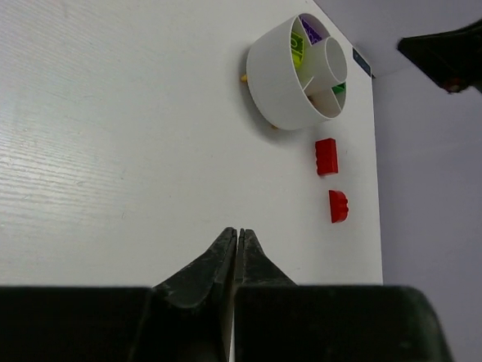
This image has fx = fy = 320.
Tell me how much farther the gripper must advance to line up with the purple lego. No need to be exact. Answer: around 39 cm
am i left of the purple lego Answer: yes
